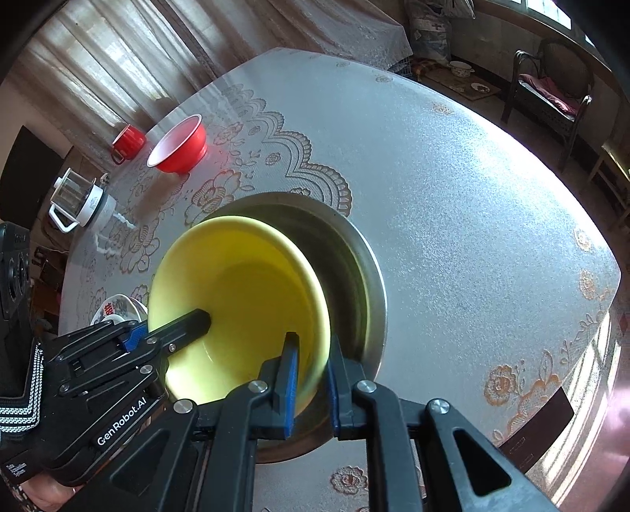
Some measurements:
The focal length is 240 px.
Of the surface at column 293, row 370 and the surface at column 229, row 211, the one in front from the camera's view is the surface at column 293, row 370.
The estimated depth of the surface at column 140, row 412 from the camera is 0.071 metres.
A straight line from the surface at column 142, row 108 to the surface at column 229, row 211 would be 1.820 metres long.
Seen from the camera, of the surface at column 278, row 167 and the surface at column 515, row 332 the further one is the surface at column 278, row 167.
